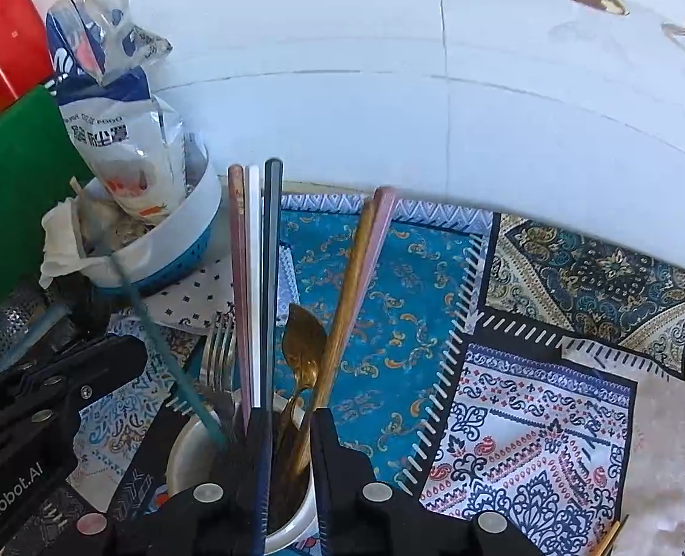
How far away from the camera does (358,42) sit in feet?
0.784

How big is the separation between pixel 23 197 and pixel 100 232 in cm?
10.9

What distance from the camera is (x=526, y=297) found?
1.035ft

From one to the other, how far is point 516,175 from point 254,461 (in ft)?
0.941

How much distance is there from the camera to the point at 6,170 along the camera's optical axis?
0.879 feet

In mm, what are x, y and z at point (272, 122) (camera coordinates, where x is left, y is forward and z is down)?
(61, 329, -149)

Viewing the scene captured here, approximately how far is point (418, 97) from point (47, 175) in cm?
39.4

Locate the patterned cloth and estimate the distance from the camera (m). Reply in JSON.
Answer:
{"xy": [567, 414], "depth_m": 0.246}

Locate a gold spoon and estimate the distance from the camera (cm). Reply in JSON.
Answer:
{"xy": [303, 352], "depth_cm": 15.8}

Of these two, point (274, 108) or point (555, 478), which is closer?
point (555, 478)

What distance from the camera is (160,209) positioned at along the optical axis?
29.4 centimetres

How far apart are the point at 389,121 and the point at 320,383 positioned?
227mm

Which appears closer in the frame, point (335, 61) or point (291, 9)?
point (291, 9)

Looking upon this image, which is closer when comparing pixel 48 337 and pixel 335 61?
pixel 335 61

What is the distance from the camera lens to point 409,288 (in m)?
0.336

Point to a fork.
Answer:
(217,346)

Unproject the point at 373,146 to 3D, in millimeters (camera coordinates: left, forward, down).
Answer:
(-30, 315, -116)

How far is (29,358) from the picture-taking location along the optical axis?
0.268 m

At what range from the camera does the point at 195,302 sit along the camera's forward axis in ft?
1.107

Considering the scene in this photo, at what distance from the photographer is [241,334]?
0.174 meters
